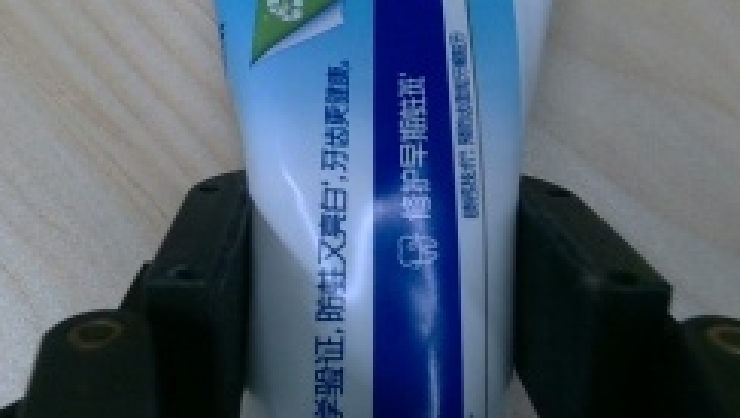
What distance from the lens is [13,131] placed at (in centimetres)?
11.1

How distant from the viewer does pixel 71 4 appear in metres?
0.115

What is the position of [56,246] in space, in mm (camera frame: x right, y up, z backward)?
(-54, -7, -109)

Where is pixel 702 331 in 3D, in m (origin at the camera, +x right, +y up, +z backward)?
(0.032, -0.012, -0.068)

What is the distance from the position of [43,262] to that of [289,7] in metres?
0.062

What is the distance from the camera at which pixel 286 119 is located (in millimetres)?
83

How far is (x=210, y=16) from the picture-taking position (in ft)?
0.384

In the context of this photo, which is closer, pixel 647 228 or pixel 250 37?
pixel 250 37

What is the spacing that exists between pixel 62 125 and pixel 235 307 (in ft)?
0.194

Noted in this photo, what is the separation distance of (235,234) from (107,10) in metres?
0.064

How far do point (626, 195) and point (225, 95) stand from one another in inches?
2.85

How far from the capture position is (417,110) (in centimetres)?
9.8

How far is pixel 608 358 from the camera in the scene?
71 millimetres

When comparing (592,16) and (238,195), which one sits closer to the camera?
(238,195)

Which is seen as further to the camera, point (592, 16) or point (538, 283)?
point (592, 16)

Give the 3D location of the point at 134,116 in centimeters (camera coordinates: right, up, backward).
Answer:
(-4.2, 1.6, -11.3)

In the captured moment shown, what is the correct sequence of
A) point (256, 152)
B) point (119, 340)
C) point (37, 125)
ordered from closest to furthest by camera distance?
point (119, 340)
point (256, 152)
point (37, 125)

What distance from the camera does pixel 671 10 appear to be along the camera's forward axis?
4.89 inches

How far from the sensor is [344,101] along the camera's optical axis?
3.29 inches

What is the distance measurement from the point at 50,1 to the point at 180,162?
0.040m

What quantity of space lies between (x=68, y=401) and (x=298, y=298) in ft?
0.095

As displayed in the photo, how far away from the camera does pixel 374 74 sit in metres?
0.088

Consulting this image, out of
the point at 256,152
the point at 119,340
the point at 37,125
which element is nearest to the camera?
the point at 119,340
